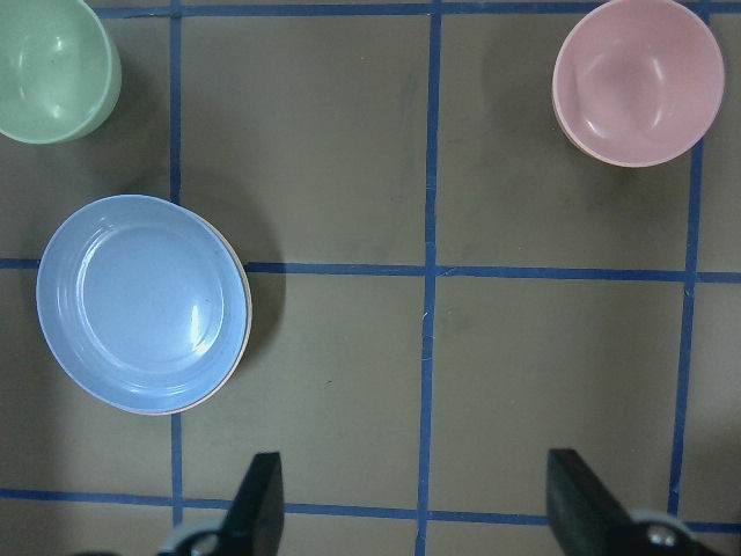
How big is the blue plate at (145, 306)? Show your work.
Physical size ≈ 20.3 cm
Edges: (44, 255), (241, 353)
Size in the image = sqrt((241 - 44)^2 + (353 - 255)^2) = 220 px
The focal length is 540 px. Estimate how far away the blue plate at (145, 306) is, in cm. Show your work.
Distance = focal length * physical size / size in the image = 540 * 20.3 / 220 = 49.8 cm
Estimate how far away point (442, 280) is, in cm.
51.2
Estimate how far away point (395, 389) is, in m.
0.523
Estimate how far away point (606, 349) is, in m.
0.507
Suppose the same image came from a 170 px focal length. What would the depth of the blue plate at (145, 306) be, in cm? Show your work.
Distance = focal length * physical size / size in the image = 170 * 20.3 / 220 = 15.7 cm
